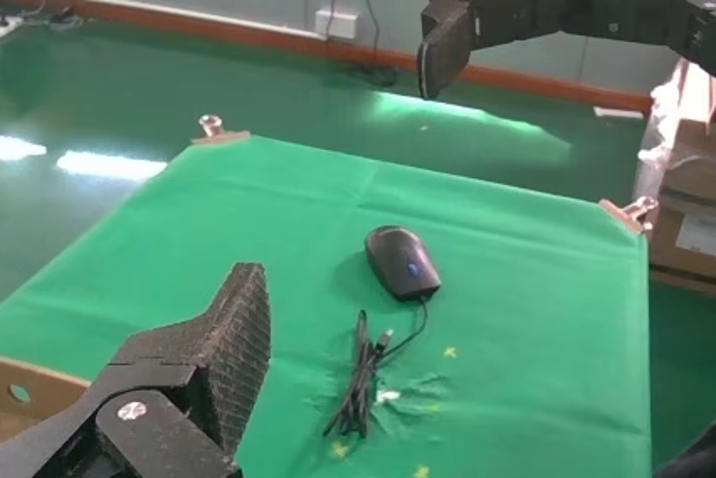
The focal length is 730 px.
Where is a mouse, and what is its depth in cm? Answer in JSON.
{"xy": [402, 261], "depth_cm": 74.2}
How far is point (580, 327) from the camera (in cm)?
71.7
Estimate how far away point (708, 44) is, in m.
0.299
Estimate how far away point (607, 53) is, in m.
2.868
